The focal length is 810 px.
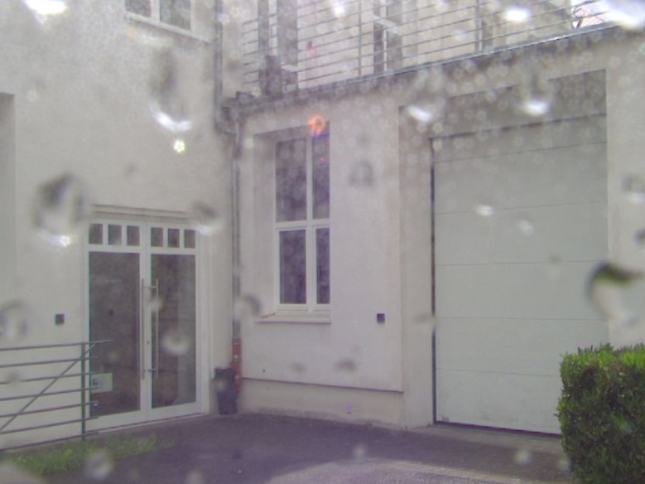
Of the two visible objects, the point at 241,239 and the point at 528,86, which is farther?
the point at 241,239

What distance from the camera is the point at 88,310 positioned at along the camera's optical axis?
9.58 meters

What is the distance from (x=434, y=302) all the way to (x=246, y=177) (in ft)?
10.2

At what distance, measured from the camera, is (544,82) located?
27.7 ft

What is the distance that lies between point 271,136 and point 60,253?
11.1ft

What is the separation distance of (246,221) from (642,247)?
536 centimetres

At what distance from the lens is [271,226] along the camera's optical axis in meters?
11.3

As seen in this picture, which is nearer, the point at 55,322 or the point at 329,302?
the point at 55,322

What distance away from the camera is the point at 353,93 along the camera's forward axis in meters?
9.97

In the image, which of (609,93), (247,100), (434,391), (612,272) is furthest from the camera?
(247,100)

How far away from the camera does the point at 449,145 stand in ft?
32.6

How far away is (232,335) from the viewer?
441 inches

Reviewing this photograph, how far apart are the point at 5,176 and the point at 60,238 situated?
0.86 metres

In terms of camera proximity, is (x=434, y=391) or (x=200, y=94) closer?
(x=434, y=391)

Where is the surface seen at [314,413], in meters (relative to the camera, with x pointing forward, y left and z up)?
(10.23, 0.11, -2.08)

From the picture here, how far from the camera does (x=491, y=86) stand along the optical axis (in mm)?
8776

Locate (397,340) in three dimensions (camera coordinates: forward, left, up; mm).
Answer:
(9443, -865, -1104)

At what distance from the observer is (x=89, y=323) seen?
31.4ft

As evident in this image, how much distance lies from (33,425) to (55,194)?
2.46 m

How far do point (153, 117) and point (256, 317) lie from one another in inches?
112

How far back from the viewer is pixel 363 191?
9855mm

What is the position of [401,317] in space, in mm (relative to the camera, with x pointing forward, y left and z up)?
(9444, -928, -841)

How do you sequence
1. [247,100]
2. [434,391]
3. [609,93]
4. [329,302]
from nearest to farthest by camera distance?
[609,93] → [434,391] → [329,302] → [247,100]
